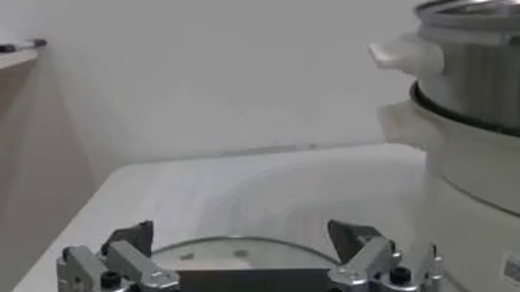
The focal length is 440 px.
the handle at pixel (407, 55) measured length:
6.0 cm
